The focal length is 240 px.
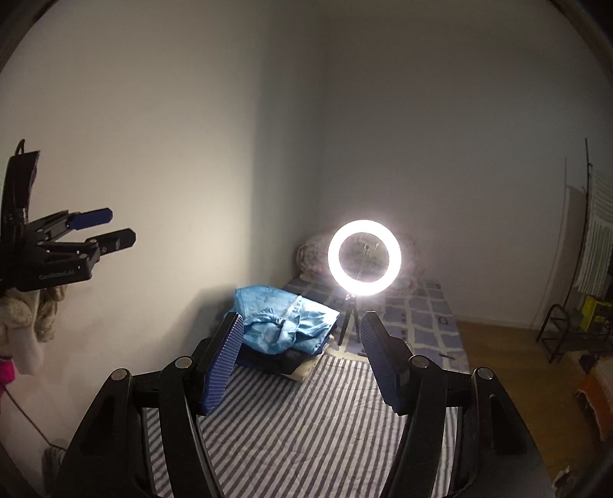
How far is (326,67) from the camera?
4.744 ft

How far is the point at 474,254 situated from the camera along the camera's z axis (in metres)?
1.524

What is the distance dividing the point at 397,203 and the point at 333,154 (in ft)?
1.999

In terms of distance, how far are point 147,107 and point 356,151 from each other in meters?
1.530

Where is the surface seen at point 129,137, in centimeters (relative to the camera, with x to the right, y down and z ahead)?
(-37.5, -25.7, 36.5)

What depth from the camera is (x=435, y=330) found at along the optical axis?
3.219 ft

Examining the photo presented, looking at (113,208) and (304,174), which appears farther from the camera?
(304,174)

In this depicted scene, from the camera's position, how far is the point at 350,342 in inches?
34.91

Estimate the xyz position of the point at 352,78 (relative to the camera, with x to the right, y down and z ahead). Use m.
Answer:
(0.404, -1.393, 1.450)

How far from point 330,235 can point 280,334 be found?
3.044 feet

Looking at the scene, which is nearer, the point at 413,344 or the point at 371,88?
the point at 413,344

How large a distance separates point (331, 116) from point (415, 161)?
727 mm

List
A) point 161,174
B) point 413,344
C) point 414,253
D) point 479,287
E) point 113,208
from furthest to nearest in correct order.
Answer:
point 479,287, point 414,253, point 413,344, point 161,174, point 113,208

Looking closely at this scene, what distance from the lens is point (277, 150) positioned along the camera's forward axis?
103.9cm

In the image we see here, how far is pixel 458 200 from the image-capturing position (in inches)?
58.23

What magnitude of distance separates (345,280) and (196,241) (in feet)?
1.763

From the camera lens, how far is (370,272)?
2.729ft

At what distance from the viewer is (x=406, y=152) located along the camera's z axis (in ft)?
4.967

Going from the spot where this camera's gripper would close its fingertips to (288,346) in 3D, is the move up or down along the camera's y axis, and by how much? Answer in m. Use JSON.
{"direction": "down", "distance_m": 0.210}

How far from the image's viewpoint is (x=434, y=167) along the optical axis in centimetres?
147.9

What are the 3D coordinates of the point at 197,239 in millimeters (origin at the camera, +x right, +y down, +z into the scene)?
(-323, -49, 686)

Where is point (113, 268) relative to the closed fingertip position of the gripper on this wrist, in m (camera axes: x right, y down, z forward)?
(-0.430, -0.007, 0.285)

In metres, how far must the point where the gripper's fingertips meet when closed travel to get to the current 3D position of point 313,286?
1.281

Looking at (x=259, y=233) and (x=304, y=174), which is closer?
(x=259, y=233)

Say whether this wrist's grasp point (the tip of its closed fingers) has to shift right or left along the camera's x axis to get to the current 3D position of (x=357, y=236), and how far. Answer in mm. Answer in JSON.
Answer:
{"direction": "right", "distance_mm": 202}

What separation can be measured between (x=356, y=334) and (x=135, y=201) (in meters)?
0.924

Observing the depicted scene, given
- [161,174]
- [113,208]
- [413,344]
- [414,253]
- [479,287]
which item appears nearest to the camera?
[113,208]
